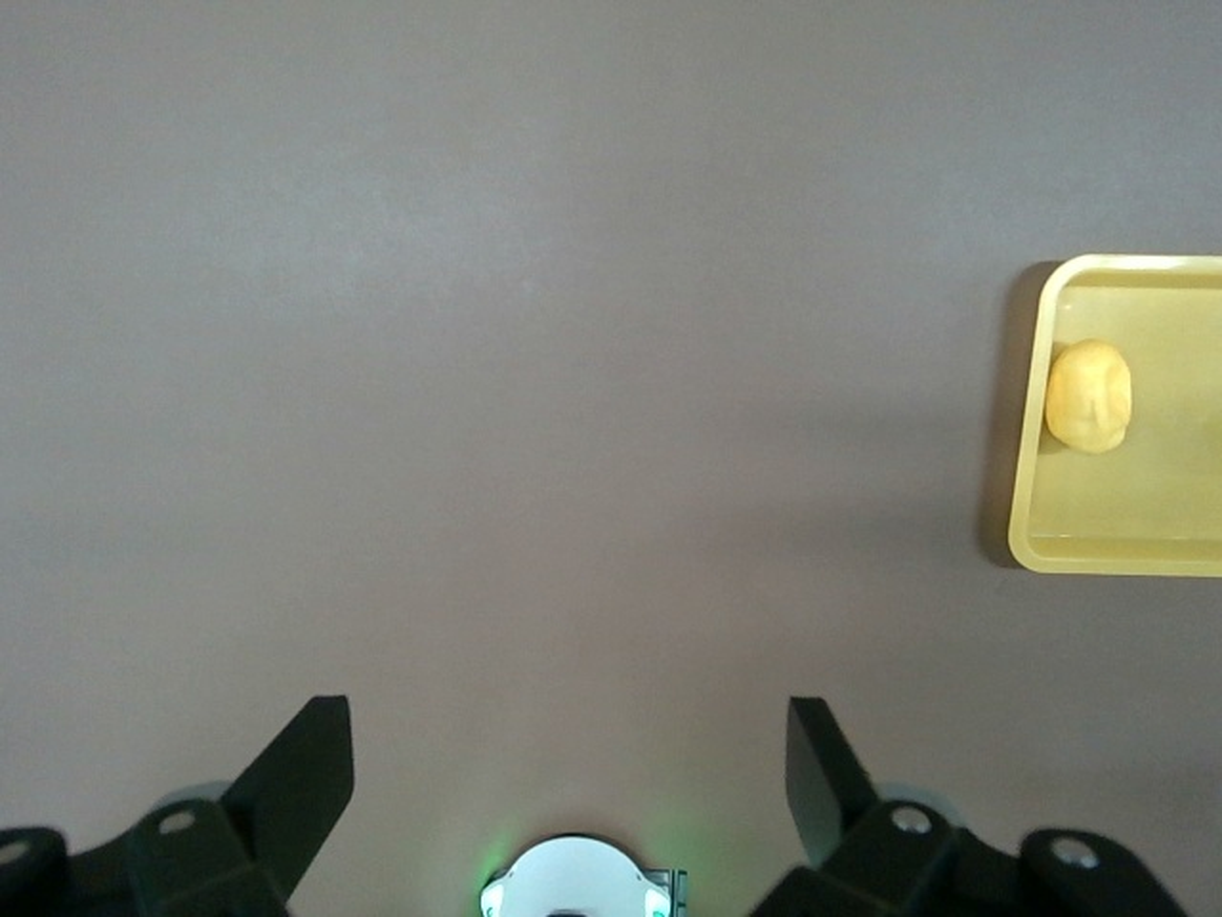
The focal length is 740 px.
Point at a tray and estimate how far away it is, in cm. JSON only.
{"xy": [1135, 507], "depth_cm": 63.4}
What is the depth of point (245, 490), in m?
0.670
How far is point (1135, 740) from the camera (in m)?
0.674
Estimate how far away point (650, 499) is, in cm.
65.3
